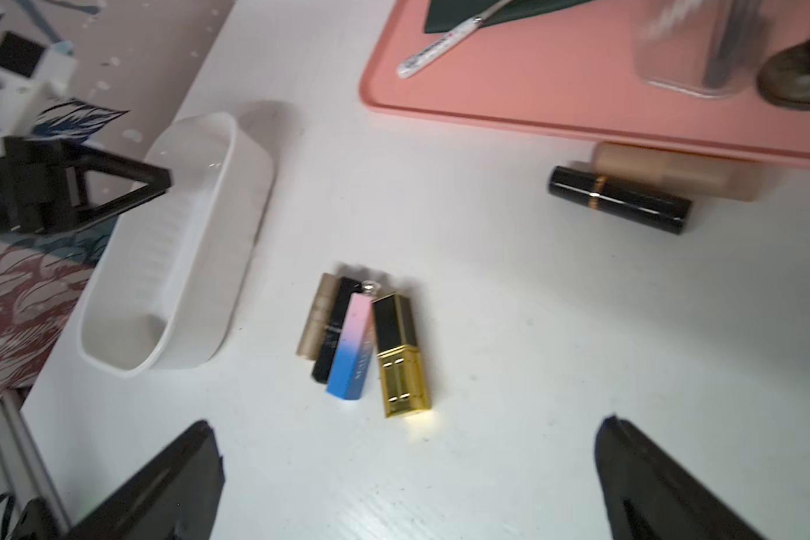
the beige tube at x=682, y=172 lateral offset relative to the gripper	Right: 16 cm
fingertip approach distance the beige tube at x=682, y=172	15 cm
